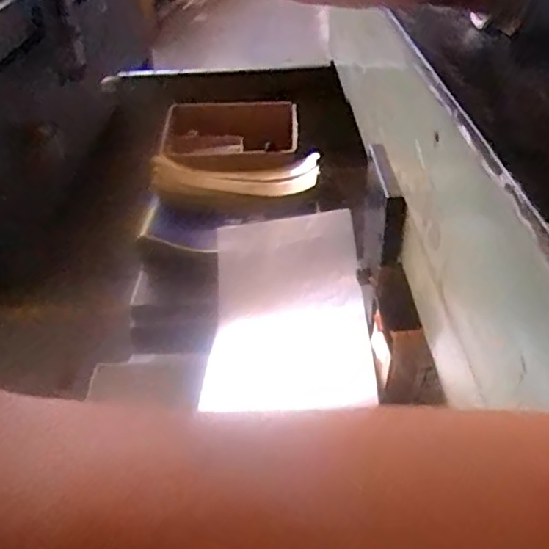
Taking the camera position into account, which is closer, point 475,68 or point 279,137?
point 475,68

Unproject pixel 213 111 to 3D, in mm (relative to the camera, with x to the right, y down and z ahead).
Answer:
(-126, -337, 1204)

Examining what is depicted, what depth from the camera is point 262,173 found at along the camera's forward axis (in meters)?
0.992

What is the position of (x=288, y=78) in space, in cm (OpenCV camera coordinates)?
(3.0, -41.5, 122.8)

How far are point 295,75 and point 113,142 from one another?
0.442 m

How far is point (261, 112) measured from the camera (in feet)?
3.870

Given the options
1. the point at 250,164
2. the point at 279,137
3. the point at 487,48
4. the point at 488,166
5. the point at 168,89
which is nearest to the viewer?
the point at 488,166

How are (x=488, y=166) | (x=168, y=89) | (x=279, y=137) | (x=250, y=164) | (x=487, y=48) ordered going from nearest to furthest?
(x=488, y=166)
(x=487, y=48)
(x=250, y=164)
(x=279, y=137)
(x=168, y=89)

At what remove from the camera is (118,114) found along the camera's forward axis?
1364 millimetres

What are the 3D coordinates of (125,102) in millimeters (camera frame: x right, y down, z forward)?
(-342, -396, 1335)

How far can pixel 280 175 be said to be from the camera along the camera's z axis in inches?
39.42

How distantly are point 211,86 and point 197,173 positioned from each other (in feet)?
1.131

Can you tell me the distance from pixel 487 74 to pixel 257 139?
681 millimetres

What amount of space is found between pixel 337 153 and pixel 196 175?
1.067 ft

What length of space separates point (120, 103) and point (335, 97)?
20.25 inches

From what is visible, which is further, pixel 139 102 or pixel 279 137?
pixel 139 102

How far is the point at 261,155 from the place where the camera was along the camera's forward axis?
1.039 meters

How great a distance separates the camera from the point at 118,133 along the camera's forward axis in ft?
4.514

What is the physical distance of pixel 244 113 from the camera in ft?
3.905

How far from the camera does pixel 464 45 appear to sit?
1.762ft

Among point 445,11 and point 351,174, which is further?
point 351,174

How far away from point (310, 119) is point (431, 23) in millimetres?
664

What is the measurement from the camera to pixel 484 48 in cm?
52.3
